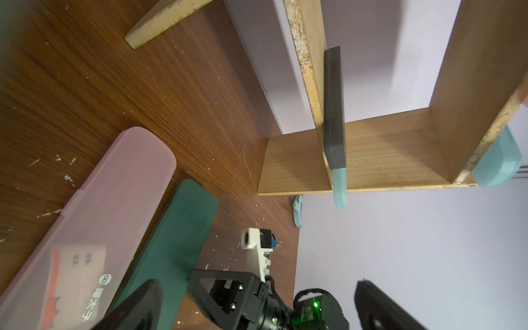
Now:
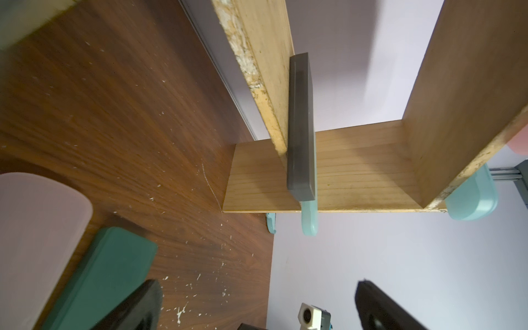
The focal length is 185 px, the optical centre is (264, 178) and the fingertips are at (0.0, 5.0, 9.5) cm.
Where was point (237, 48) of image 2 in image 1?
[295, 33]
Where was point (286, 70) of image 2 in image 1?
[322, 59]
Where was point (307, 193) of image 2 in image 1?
[341, 157]
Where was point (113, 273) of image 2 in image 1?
[187, 213]
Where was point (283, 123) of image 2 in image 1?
[321, 98]
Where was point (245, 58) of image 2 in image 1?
[300, 40]
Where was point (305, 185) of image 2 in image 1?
[340, 147]
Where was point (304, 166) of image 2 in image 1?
[338, 133]
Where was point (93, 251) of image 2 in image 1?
[173, 196]
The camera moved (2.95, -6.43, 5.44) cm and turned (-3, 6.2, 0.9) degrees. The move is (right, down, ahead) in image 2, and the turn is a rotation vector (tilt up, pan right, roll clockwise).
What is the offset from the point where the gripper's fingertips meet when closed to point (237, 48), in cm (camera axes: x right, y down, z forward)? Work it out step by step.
Match in image 1: (295, 33)
Lens distortion: small
Corrected for the turn = (295, 33) rotated by (3, -6.2, -0.9) degrees = (273, 18)
Disparity in x = 273 - 237 = 36 px
Pixels from centre = 273 - 264 = 9 px
Depth = (focal length * move right - pixels from centre * move ahead) / disparity = (185 * 2.95 - 9 * 5.44) / 36 = (545.75 - 48.96) / 36 = 496.79 / 36 = 13.8 cm
Right of the camera: about -2.0 cm
Down from the camera: about -9.1 cm
From the fingertips = (right, down, depth) - fingertips = (-2.0, -9.1, 13.8) - (0.0, 5.0, 9.5) = (-2.0, -14.1, 4.3) cm
Between the fingers? no
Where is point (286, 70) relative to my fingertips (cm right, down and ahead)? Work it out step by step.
Match in image 1: (322, 59)
Lens distortion: small, but non-square pixels can throw off triangulation
Estimated depth: about 25.4 cm
Right of the camera: about 3.1 cm
Down from the camera: about -13.9 cm
From the fingertips = (right, down, depth) - fingertips = (3.1, -13.9, 25.4) - (0.0, 5.0, 9.5) = (3.1, -18.9, 15.9) cm
Between the fingers? no
